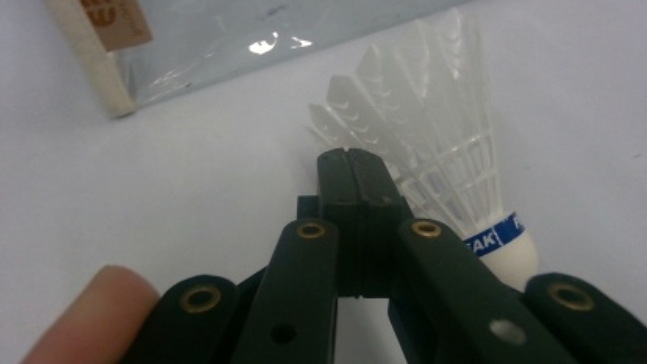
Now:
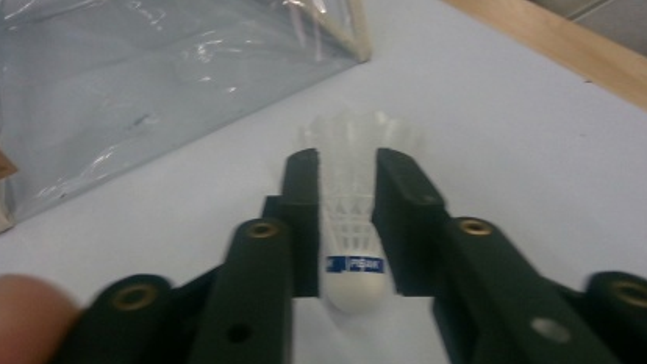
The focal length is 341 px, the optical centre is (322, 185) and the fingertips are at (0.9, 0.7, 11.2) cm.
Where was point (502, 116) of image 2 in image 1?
out of view
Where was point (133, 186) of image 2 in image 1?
[269, 86]
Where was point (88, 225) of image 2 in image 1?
[220, 123]
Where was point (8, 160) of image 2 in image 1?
[144, 21]
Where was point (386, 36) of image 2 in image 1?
out of view
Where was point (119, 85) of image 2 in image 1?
out of view
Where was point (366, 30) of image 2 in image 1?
out of view
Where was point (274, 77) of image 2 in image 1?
out of view
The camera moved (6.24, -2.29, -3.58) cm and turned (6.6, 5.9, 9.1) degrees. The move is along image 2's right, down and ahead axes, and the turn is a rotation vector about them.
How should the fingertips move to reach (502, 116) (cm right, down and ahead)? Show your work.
In image 1: out of view, so can't triangulate
Depth: about 22.0 cm
Right of the camera = (x - centre x) * depth / focal length = (502 - 322) * 22.0 / 341 = 11.6 cm
Down from the camera = (y - centre y) * depth / focal length = (116 - 185) * 22.0 / 341 = -4.5 cm
Offset = (right, down, depth) - fingertips = (11.6, -4.5, 22.0) - (0.9, 0.7, 11.2) = (10.7, -5.2, 10.8) cm
If I closed now, would that point be between the fingertips? no
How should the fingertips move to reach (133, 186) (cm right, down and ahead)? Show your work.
In image 1: (269, 86)
Lens distortion: small
With the camera's turn undone = (269, 86) rotated by (-6.6, -5.9, -9.1) degrees = (222, 138)
Disparity in x = 222 - 133 = 89 px
Pixels from centre = 222 - 322 = -100 px
Depth = (focal length * move right - pixels from centre * move ahead) / disparity = (341 * 6.24 - (-100) * (-3.58)) / 89 = (2127.84 - 358) / 89 = 1769.84 / 89 = 19.9 cm
Right of the camera = (x - centre x) * depth / focal length = (133 - 322) * 19.9 / 341 = -11.0 cm
Down from the camera = (y - centre y) * depth / focal length = (186 - 185) * 19.9 / 341 = 0.1 cm
Offset = (right, down, depth) - fingertips = (-11.0, 0.1, 19.9) - (0.9, 0.7, 11.2) = (-11.9, -0.6, 8.7) cm
If I closed now, would that point be between the fingertips? no
